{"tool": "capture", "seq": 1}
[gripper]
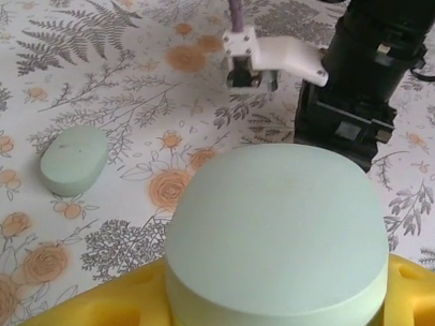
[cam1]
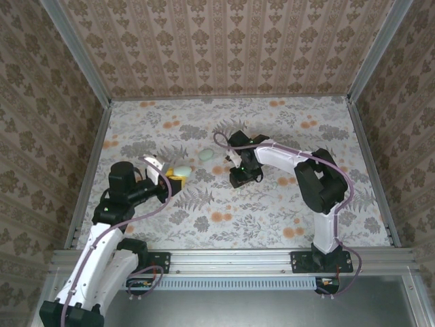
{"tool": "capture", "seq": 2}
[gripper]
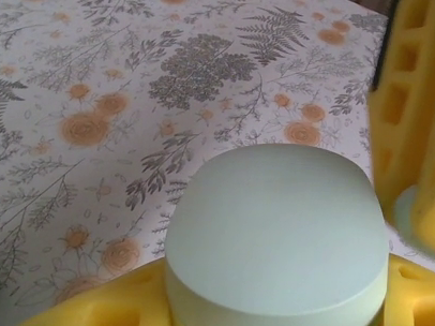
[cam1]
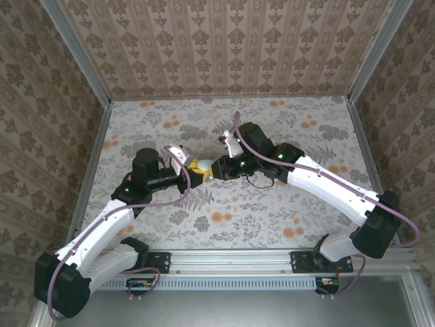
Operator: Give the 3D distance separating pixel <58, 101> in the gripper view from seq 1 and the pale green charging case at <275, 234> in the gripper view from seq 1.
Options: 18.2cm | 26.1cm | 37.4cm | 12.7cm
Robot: 37.4cm
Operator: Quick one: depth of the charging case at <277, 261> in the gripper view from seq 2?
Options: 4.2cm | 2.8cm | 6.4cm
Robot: 6.4cm
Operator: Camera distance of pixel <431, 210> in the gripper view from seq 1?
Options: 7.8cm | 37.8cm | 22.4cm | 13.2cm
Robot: 37.8cm
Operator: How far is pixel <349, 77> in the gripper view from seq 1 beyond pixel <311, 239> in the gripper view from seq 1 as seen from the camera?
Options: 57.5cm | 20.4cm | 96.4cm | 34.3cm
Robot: 20.4cm
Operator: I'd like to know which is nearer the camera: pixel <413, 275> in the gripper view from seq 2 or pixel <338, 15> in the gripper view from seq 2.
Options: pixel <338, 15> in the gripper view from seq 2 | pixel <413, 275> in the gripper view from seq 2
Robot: pixel <413, 275> in the gripper view from seq 2
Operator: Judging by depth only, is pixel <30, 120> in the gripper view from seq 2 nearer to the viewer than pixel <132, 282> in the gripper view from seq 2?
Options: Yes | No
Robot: No
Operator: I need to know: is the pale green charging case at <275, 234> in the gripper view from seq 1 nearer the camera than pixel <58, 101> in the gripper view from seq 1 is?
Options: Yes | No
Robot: Yes
